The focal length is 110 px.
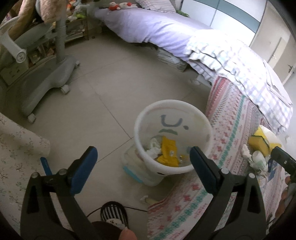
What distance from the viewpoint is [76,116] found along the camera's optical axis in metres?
0.545

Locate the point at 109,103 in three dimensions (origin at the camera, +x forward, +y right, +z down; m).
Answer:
(0.619, -0.188, -0.073)

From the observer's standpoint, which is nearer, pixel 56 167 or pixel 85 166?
pixel 85 166

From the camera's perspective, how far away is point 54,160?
405mm

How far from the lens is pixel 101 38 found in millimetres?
1097

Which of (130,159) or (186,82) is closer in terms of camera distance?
(130,159)

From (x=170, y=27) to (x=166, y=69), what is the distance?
1.239 ft

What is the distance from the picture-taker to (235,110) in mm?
305

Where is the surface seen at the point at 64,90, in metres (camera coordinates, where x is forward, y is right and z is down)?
(0.573, -0.495, -0.161)

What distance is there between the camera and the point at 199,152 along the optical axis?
0.092 meters

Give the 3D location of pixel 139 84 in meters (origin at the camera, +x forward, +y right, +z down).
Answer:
(0.725, -0.023, -0.207)

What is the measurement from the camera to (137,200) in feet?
1.250

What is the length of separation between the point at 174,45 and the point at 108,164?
716 millimetres

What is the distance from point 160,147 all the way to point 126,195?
0.263 metres

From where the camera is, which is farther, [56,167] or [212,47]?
[56,167]

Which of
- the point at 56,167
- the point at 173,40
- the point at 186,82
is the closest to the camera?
the point at 56,167

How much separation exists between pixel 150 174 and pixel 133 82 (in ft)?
1.865

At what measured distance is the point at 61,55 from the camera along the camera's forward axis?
0.574 meters

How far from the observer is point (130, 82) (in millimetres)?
726

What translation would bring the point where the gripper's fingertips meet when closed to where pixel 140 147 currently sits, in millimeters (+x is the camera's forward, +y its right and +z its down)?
(87, -6, 26)

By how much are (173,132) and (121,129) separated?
0.888 feet

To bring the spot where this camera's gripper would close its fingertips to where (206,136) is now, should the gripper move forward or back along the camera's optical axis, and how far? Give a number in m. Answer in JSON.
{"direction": "forward", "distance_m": 0.113}

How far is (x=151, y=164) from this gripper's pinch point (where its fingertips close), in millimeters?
88

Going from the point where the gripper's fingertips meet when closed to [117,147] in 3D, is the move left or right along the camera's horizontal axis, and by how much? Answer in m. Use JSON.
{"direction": "left", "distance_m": 0.119}

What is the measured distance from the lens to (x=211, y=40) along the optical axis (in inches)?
14.27

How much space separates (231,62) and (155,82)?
1.668ft

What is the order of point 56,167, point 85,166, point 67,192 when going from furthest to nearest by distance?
point 56,167, point 85,166, point 67,192
